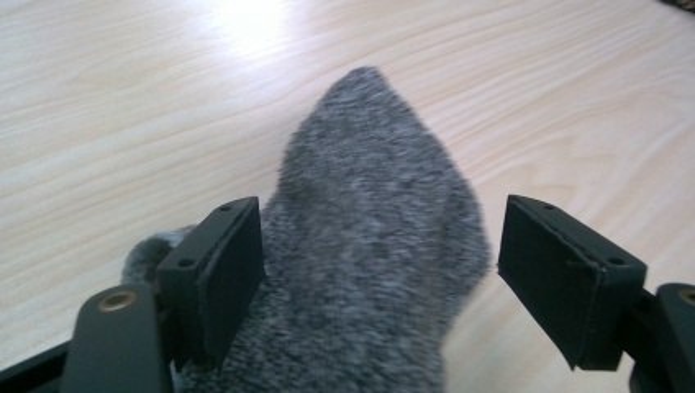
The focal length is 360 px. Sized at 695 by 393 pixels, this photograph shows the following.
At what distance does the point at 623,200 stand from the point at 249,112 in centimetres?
20.3

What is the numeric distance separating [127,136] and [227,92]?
53 millimetres

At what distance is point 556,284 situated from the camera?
0.08 m

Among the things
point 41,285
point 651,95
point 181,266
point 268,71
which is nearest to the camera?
point 181,266

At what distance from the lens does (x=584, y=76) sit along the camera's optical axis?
0.767ft

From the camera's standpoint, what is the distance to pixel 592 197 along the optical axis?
7.33 inches

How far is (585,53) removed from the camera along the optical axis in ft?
0.81

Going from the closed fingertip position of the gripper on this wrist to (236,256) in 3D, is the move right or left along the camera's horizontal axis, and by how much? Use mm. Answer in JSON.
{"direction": "left", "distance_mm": 35}

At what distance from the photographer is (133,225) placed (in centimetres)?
14.9

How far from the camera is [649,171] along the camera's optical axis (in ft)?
0.66

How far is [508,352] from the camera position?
143mm

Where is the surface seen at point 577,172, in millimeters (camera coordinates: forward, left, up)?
(193, -126, 13)

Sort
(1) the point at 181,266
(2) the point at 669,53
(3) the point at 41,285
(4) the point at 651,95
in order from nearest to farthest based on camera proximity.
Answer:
(1) the point at 181,266
(3) the point at 41,285
(4) the point at 651,95
(2) the point at 669,53

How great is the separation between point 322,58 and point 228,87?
5.8cm

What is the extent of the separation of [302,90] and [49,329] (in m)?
0.15

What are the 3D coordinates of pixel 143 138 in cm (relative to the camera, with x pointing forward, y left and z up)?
(16.9, 9.8, 2.8)

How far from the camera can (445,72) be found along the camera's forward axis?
0.714 feet

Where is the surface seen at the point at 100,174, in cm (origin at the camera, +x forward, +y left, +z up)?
(15.8, 11.0, 1.0)

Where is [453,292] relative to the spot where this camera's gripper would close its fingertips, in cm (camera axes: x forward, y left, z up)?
(2.7, -3.2, -3.0)

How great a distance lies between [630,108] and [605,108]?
0.02 meters

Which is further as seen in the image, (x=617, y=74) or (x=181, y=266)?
(x=617, y=74)

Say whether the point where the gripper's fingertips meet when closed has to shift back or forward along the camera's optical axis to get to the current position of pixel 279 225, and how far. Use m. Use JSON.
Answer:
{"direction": "forward", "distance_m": 0.024}

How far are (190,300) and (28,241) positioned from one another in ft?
0.41

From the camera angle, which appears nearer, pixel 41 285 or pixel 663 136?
pixel 41 285

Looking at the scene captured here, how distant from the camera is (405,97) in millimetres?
204

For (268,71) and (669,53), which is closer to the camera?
(268,71)

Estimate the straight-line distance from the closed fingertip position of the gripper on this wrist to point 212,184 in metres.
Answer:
0.09
